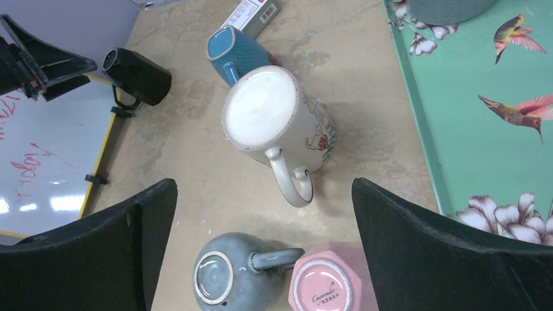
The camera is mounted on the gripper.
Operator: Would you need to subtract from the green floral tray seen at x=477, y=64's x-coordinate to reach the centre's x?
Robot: yes
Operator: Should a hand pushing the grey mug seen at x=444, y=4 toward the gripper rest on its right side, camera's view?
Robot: yes
